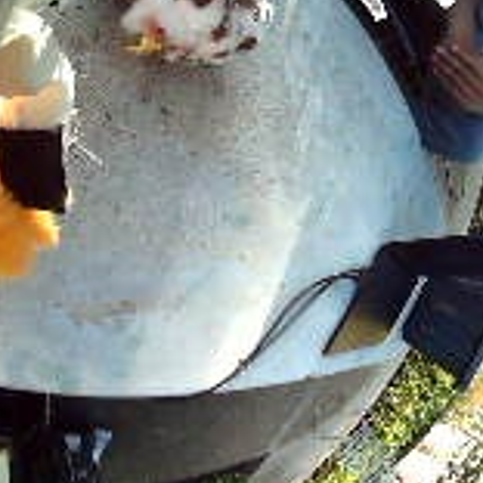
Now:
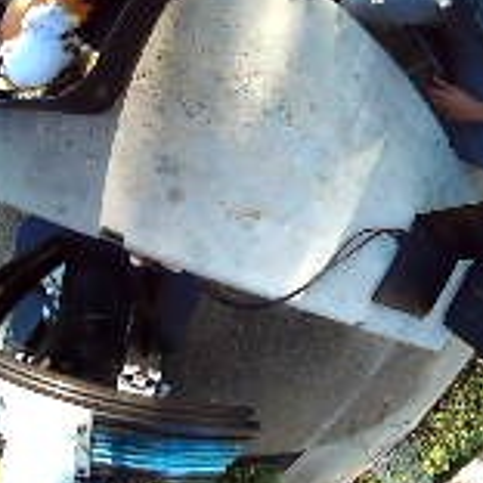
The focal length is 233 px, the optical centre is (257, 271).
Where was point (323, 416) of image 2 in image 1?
[281, 419]
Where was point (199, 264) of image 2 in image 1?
[64, 386]
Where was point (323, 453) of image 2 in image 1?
[288, 450]
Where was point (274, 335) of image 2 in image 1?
hidden
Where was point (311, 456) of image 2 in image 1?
[276, 455]
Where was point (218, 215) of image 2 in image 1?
[63, 322]
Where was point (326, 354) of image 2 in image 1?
hidden
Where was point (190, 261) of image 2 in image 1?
[49, 386]
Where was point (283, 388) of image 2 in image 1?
[233, 407]
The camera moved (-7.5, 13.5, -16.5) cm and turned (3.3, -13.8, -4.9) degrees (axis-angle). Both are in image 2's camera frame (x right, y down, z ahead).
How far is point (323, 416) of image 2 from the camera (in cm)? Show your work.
In image 1: (281, 419)
Lens distortion: too large to triangulate
Depth by eye ≈ 175.4 cm
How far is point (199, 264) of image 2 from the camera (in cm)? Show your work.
In image 1: (64, 386)
Lens distortion: too large to triangulate
Depth by eye ≈ 39.7 cm
